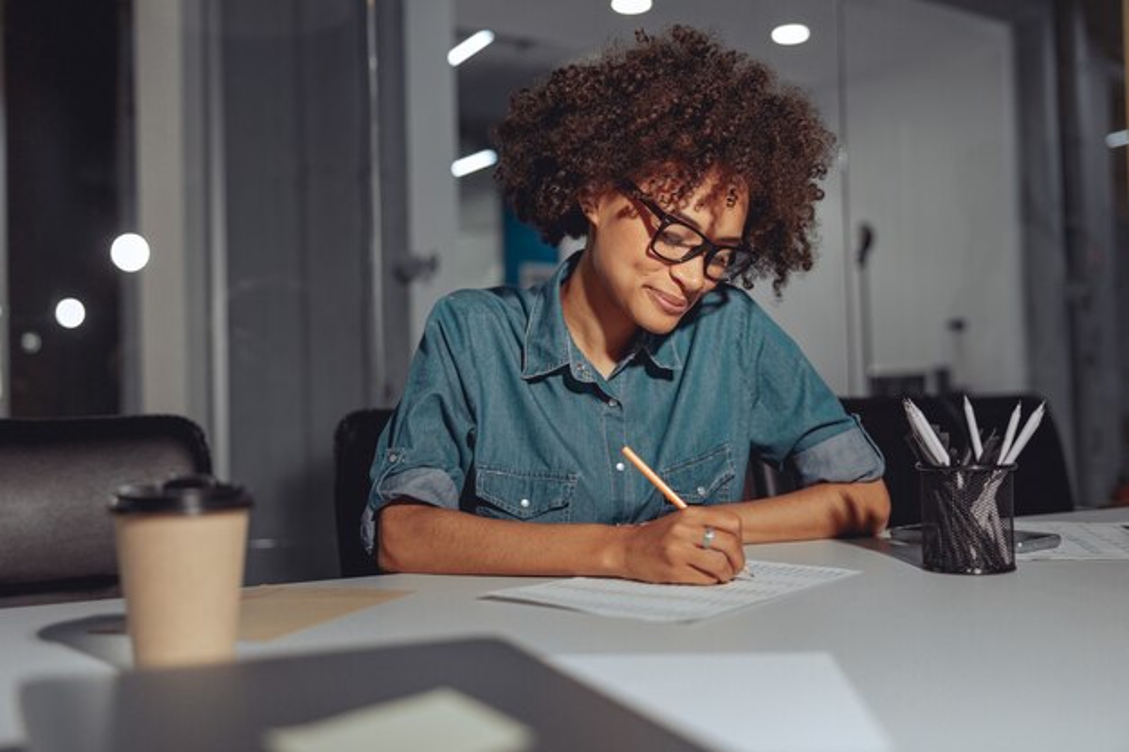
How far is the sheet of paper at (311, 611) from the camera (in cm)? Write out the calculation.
Opposite edges: (240, 604), (407, 592)
Physical size across the view ≈ 14.2 cm
Size in pixels = sqrt((407 - 240)^2 + (604 - 592)^2) = 167 px
Focal length ≈ 1100 px
Depth = focal length * physical size / size in pixels = 1100 * 14.2 / 167 = 93.5 cm
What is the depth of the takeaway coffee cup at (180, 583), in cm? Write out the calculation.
Opposite edges: (180, 475), (180, 666)
Physical size across the view ≈ 11.1 cm
Size in pixels = 666 - 475 = 191 px
Depth = focal length * physical size / size in pixels = 1100 * 11.1 / 191 = 63.9 cm
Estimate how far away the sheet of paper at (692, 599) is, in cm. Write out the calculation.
Opposite edges: (506, 601), (855, 570)
Physical size across the view ≈ 31.2 cm
Size in pixels = sqrt((855 - 506)^2 + (601 - 570)^2) = 350 px
Depth = focal length * physical size / size in pixels = 1100 * 31.2 / 350 = 98.1 cm
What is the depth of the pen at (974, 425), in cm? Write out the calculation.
Opposite edges: (966, 396), (980, 460)
Physical size across the view ≈ 6.9 cm
Size in pixels = sqrt((980 - 966)^2 + (460 - 396)^2) = 66 px
Depth = focal length * physical size / size in pixels = 1100 * 6.9 / 66 = 115.0 cm
